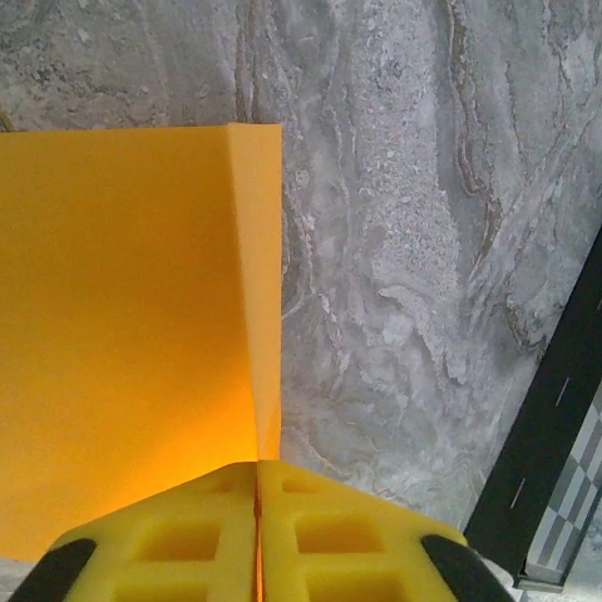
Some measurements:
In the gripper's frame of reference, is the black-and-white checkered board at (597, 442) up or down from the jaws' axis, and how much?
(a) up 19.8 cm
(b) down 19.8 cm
b
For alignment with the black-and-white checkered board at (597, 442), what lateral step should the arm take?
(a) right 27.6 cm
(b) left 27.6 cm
a
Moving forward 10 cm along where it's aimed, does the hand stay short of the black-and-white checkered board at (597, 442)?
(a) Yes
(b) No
a
